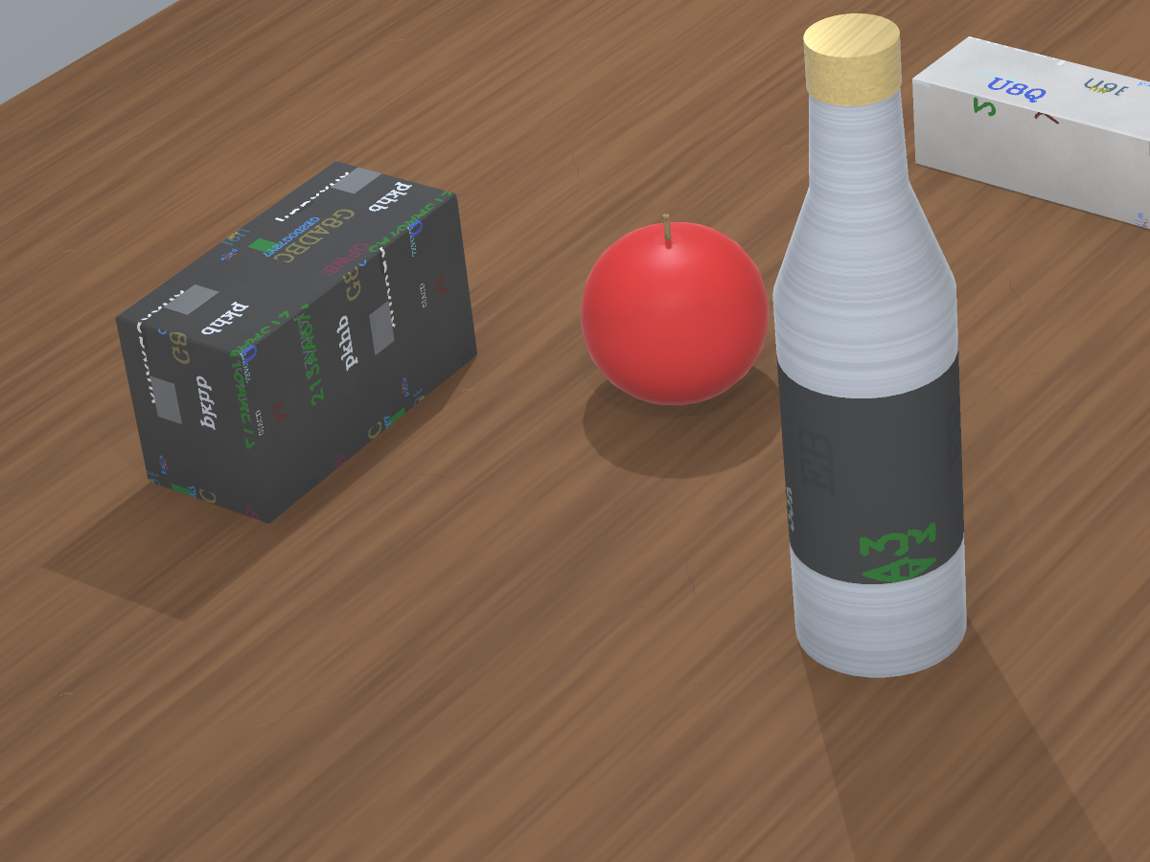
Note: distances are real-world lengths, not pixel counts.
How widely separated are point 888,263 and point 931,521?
10.0cm

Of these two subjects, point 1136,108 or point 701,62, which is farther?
point 701,62

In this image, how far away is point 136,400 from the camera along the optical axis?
1.215 metres

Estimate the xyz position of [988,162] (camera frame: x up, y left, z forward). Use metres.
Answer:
(0.115, -0.177, 1.364)

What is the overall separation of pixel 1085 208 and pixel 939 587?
31.2 centimetres

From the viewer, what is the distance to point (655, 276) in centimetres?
120.9

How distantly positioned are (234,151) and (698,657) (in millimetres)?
450

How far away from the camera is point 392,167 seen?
143.3 cm

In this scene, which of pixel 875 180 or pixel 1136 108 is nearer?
pixel 875 180

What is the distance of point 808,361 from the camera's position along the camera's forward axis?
1033 mm

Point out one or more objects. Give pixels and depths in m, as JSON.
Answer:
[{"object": "bottle", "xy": [868, 378], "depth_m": 1.027}]

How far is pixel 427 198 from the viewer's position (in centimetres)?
124.9

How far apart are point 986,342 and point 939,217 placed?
0.101m

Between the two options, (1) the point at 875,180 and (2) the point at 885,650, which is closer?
(1) the point at 875,180

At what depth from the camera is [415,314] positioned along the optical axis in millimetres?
1249

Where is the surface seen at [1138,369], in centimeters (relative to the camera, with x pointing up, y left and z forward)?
(2.4, -21.9, 124.0)

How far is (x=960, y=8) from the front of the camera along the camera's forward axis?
151.2 cm

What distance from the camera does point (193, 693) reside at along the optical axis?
1.123 metres
